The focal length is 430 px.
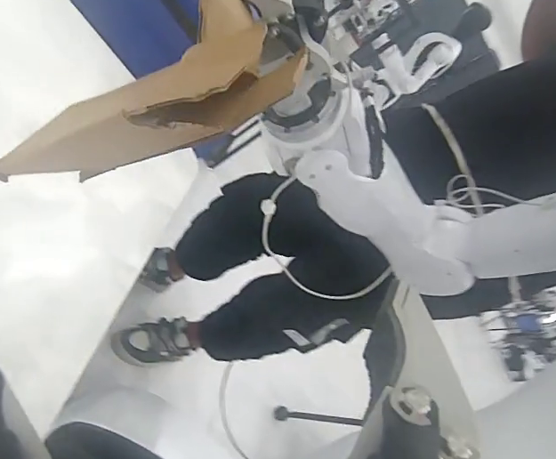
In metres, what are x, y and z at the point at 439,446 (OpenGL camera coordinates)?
(0.031, -0.041, -0.083)

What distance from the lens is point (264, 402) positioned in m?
1.723

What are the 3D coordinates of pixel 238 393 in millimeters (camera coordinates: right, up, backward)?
(-146, -640, -1618)

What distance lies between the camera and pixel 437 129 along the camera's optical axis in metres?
0.785

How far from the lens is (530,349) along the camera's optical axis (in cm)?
565.2

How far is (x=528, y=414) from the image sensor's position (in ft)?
1.237

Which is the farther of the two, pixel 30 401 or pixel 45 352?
pixel 45 352

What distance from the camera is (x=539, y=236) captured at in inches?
20.96

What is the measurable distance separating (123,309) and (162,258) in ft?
0.713

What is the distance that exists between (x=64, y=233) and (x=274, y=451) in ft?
4.963

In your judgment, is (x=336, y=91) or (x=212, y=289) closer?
(x=336, y=91)

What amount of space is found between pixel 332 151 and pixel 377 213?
0.402 feet

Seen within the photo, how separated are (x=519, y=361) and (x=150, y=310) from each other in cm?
566.1

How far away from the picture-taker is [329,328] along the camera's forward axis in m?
0.967

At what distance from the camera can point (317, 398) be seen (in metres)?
2.065

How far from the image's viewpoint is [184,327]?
126.0 cm

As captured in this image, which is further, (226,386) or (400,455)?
(226,386)
